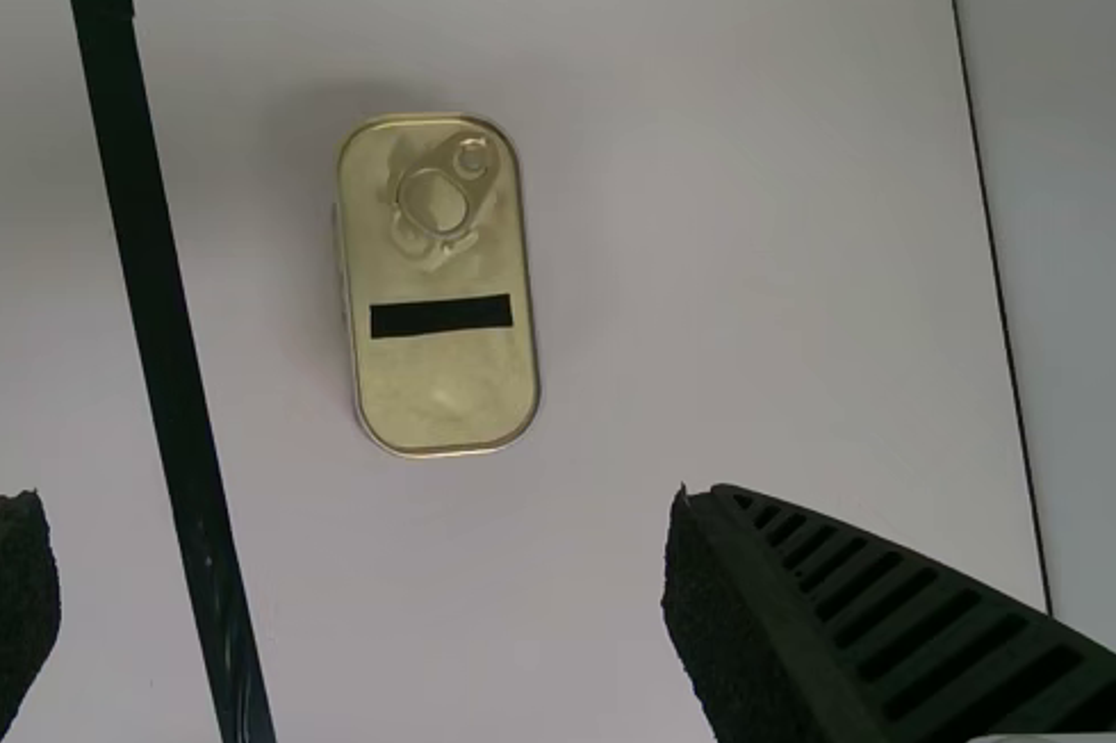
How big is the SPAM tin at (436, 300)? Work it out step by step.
True span ≈ 10.1 cm
Edges: (420, 115), (451, 455)
Span in the image = √((451 - 420)² + (455 - 115)²) = 341 px
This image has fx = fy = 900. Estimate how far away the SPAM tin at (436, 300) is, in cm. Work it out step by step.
Depth = focal length · true span / span in the image = 900 · 10.1 / 341 = 26.7 cm
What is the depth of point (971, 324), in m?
0.343
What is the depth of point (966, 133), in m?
0.342
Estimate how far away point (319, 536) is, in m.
0.308
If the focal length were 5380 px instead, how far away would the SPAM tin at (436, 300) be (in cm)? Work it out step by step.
Depth = focal length · true span / span in the image = 5380 · 10.1 / 341 = 159.3 cm
